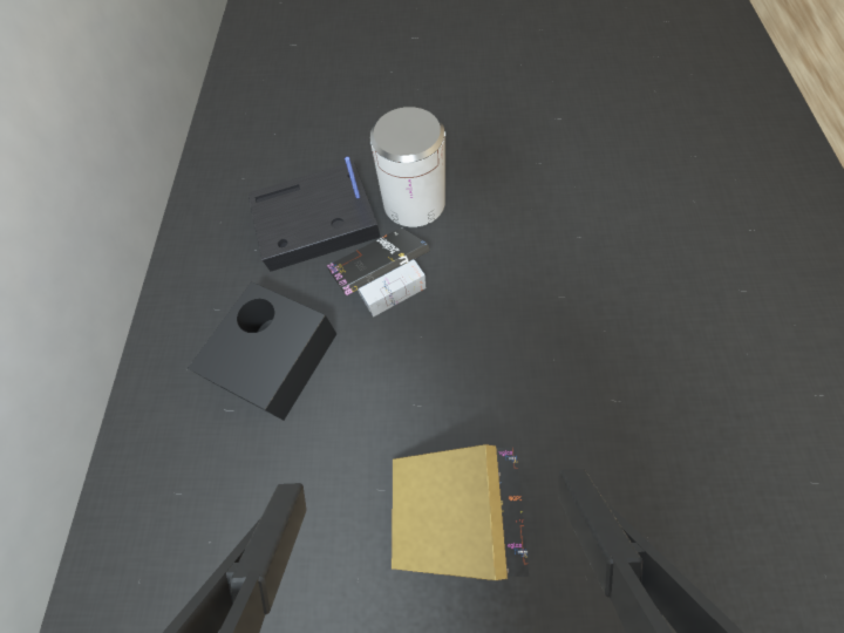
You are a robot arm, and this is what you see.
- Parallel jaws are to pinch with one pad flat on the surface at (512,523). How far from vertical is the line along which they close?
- 0°
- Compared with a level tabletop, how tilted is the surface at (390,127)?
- 0°
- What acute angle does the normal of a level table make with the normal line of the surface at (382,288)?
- 1°
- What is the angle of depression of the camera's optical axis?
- 65°
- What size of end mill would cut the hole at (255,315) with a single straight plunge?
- 1.5 inches
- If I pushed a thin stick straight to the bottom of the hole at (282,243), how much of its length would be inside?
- 0.3 inches
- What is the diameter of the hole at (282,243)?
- 0.5 inches
